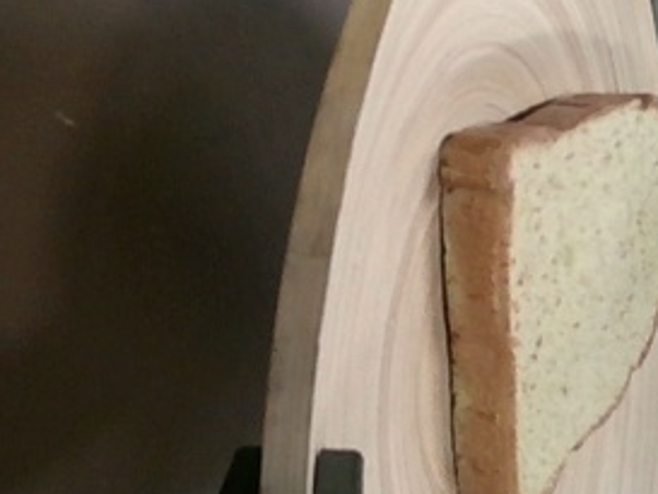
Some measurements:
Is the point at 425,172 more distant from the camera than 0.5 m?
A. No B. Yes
A
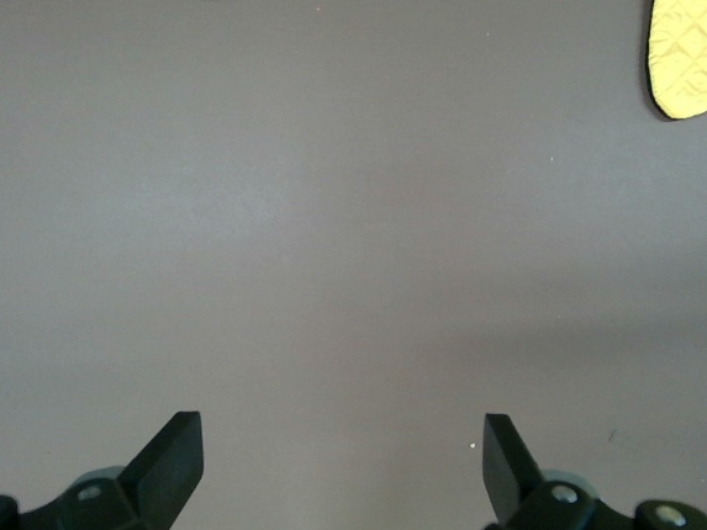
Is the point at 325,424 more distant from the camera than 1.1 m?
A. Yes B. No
B
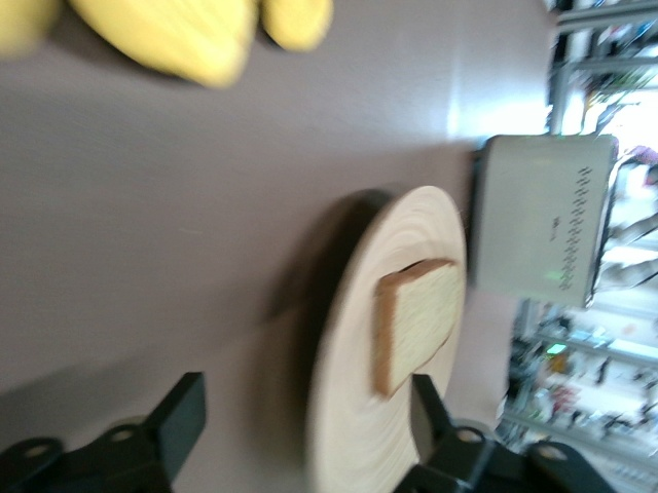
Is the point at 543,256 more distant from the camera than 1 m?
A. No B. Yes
A
